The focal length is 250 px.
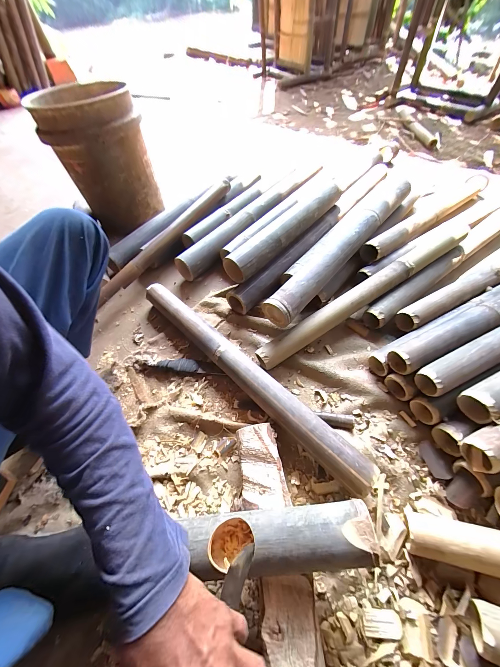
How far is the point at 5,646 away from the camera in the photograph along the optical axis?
178mm

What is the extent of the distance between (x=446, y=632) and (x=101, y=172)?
3.943 ft

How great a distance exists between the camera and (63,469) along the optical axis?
23.6 centimetres

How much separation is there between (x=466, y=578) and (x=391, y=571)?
101 millimetres

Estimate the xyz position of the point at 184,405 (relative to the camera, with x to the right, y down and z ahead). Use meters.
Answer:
(-0.144, 0.159, 0.557)

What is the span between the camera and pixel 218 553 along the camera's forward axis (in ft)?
1.22

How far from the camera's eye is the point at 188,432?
0.52m

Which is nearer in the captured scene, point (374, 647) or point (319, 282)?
point (374, 647)

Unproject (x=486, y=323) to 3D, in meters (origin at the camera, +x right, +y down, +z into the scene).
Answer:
(0.475, -0.021, 0.505)

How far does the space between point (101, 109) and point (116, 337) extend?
1.959 ft

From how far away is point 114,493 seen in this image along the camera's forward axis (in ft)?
0.79

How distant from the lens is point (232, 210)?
2.821ft

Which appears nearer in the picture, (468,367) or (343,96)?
(468,367)

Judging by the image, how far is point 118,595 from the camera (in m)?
0.21

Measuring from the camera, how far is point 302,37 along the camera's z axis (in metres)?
1.83

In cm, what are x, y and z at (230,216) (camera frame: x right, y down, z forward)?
(-6.4, -39.5, 85.0)

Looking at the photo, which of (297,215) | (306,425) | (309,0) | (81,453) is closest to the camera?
(81,453)

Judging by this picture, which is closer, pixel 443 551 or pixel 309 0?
pixel 443 551

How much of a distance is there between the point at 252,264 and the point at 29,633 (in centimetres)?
61.2

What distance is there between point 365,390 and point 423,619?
0.33m

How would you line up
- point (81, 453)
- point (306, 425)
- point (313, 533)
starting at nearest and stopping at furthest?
point (81, 453) < point (313, 533) < point (306, 425)

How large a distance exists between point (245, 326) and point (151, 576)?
49.8 cm

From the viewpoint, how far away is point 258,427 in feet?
1.50
